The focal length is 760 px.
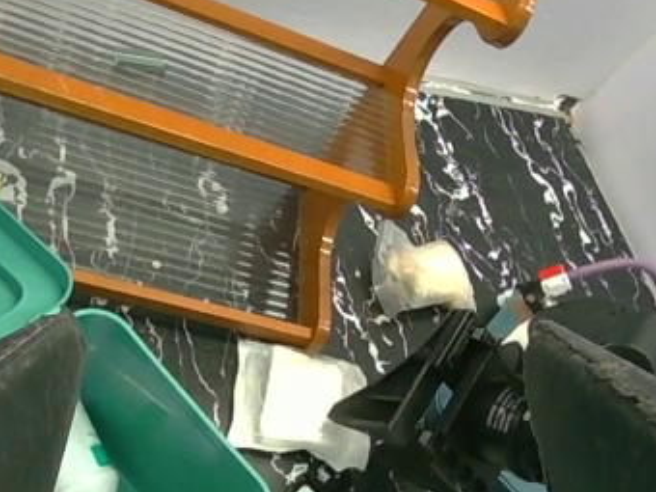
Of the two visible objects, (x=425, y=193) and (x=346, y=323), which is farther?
(x=425, y=193)

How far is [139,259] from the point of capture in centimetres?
58.9

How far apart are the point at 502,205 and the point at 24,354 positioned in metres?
0.77

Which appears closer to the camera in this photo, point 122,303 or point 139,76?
point 139,76

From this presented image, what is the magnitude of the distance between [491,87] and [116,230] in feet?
1.89

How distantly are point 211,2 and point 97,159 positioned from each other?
0.549 feet

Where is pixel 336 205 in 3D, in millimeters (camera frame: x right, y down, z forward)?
(7, -33, 625)

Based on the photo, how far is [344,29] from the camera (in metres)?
0.83

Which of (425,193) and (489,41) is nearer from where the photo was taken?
(489,41)

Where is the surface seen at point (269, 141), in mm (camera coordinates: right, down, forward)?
(-40, -71, 512)

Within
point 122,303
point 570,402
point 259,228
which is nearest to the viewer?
point 570,402

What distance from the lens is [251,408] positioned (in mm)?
552

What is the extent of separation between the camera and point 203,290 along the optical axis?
60.1cm

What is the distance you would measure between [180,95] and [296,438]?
9.90 inches

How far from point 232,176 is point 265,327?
0.17 meters

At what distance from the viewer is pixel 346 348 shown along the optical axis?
2.091 feet

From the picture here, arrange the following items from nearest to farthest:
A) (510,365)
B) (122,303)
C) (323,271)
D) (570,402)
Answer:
(570,402) < (510,365) < (122,303) < (323,271)

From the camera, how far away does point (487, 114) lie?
938 mm

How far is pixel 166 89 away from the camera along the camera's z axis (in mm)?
491

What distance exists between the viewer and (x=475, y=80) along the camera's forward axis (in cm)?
97.0

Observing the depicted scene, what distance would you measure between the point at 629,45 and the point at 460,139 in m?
0.29

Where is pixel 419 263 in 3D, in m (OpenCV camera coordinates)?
(0.082, 0.016, 0.684)

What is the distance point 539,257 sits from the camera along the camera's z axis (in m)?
0.83
